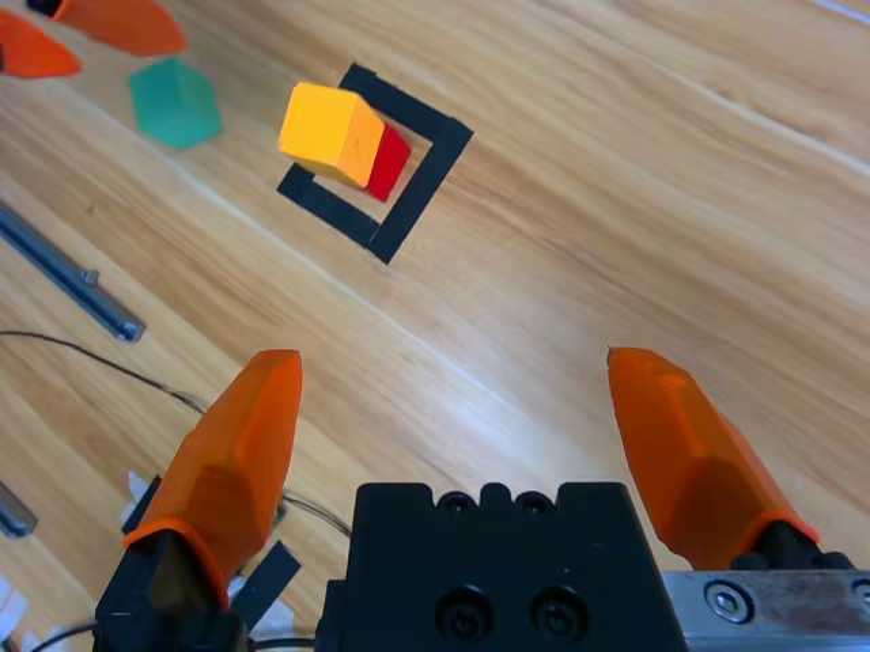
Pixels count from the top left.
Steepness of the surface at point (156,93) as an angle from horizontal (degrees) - 0 degrees
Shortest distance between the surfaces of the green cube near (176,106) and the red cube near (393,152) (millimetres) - 139 mm
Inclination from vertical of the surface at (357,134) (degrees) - 5 degrees
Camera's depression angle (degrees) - 75 degrees
